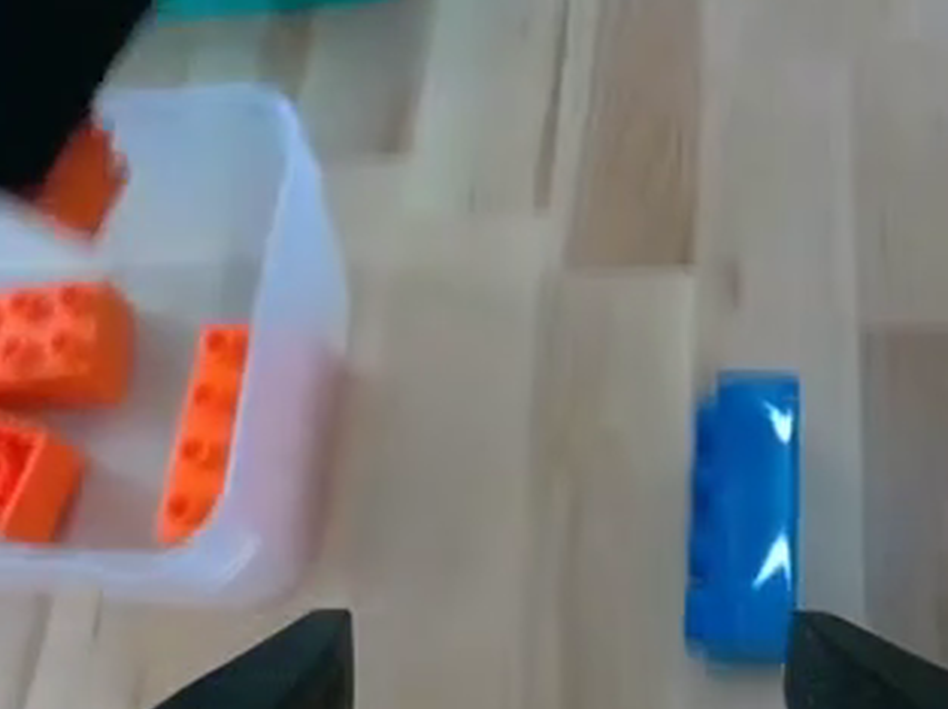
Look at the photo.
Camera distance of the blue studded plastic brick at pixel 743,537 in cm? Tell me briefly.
It's roughly 22.1 centimetres from the lens.
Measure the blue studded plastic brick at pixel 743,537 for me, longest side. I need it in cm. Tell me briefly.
That's around 6.7 centimetres.
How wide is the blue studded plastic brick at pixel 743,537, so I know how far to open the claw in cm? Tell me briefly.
2.4 centimetres
